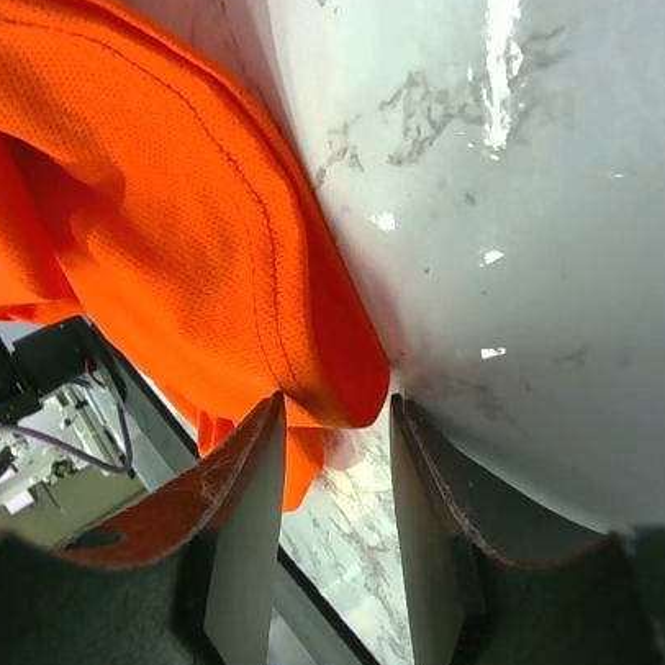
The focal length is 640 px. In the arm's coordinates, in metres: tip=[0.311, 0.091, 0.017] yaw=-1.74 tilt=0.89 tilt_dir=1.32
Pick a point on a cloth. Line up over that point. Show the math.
Cloth: at (110, 182)
Where the gripper would land: (337, 413)
Offset right in the image ≈ -0.070 m
Offset up in the image ≈ 0.034 m
Image right, in the arm's axes = (cos(yaw), sin(yaw)) = (cos(-1.74), sin(-1.74)) = (-0.168, -0.986)
Image up, in the arm's axes = (-sin(yaw), cos(yaw)) = (0.986, -0.168)
Move = offset right × image right + offset up × image up = -0.070 × (-0.168, -0.986) + 0.034 × (0.986, -0.168) = (0.045, 0.063) m
Target = tip + move = (0.311, 0.091) + (0.045, 0.063) = (0.356, 0.154) m
Distance to move = √(0.045² + 0.063²) = 0.077 m
Lined up to begin with (within 0.02 m)? 0.077 ≥ 0.02, so no
